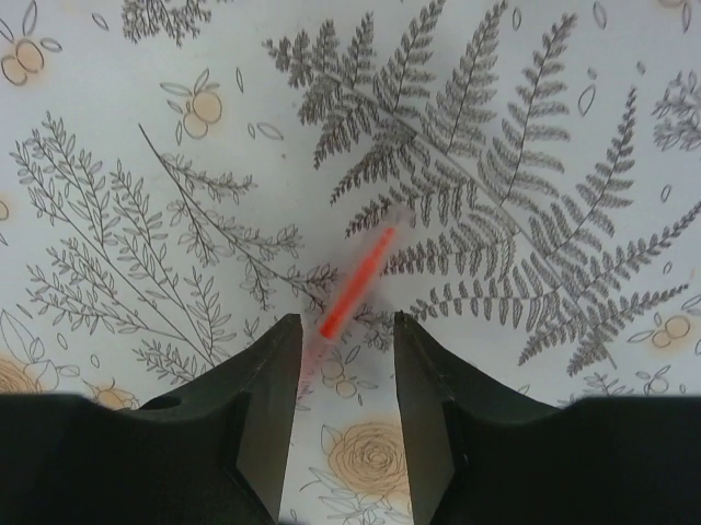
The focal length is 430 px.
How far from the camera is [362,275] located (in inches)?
6.08

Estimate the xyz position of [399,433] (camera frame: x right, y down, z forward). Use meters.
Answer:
(0.020, 0.069, 0.177)

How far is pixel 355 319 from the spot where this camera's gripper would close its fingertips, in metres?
0.01

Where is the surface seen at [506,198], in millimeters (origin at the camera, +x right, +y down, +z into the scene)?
(51, -22, 140)

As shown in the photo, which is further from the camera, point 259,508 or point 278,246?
point 278,246

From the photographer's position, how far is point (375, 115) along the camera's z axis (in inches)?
5.32

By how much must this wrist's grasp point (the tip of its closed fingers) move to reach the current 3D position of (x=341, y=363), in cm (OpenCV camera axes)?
(-0.2, 1.9, 1.9)

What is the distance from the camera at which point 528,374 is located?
6.36 inches

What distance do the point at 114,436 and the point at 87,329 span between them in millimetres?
160

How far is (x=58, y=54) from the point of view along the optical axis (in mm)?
138

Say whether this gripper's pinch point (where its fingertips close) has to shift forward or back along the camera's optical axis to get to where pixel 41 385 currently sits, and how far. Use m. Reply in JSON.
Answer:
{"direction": "forward", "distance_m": 0.038}

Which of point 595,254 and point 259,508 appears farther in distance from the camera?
point 595,254

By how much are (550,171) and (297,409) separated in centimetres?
13.1

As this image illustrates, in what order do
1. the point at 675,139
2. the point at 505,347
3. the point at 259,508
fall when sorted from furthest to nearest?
the point at 505,347 → the point at 675,139 → the point at 259,508

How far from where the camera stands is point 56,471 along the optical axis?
0.03 m

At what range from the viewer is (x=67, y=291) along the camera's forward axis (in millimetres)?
169

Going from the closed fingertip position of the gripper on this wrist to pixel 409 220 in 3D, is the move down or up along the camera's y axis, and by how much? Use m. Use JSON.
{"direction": "up", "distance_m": 0.035}

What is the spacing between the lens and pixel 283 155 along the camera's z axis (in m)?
0.14

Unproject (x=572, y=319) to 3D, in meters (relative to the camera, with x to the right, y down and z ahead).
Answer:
(0.079, 0.019, 0.152)

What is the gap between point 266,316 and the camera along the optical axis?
0.538 feet

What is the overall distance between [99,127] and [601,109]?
162 mm

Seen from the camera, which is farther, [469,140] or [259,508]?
[469,140]

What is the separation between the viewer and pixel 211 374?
0.298 ft

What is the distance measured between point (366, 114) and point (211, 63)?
5.1cm

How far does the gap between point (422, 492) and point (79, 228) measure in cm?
14.9

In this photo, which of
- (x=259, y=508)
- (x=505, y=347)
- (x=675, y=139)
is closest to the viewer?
(x=259, y=508)

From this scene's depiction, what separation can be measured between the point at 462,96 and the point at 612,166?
52 mm
